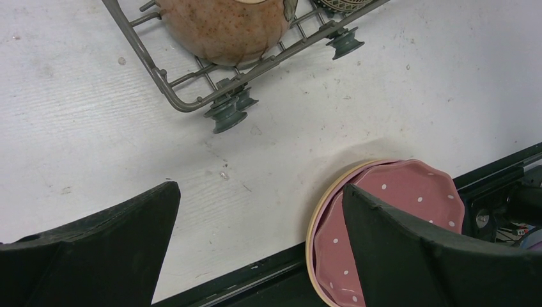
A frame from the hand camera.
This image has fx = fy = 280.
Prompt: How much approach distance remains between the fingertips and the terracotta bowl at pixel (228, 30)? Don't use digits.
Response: thirteen centimetres

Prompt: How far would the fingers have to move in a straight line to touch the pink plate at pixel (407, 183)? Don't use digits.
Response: twenty-four centimetres

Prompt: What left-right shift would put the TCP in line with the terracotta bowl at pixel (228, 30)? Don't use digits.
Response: left: three centimetres

